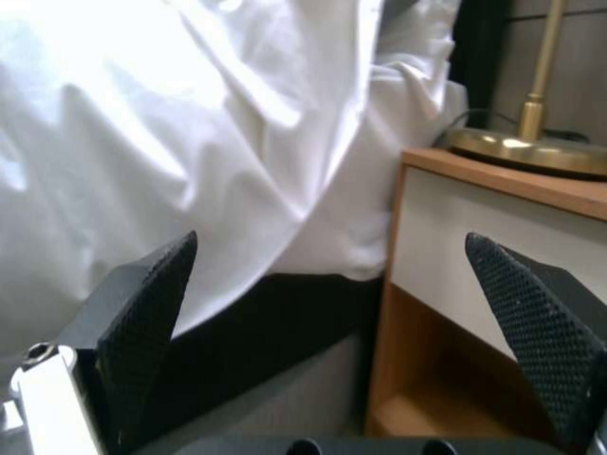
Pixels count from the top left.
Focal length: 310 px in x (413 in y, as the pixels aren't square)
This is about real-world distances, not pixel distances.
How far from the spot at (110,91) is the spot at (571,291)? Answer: About 25.8 centimetres
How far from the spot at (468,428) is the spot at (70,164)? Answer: About 67.7 centimetres
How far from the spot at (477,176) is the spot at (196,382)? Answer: About 39.9 centimetres
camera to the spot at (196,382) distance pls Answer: About 36.7 centimetres
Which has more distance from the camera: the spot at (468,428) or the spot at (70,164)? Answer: The spot at (468,428)
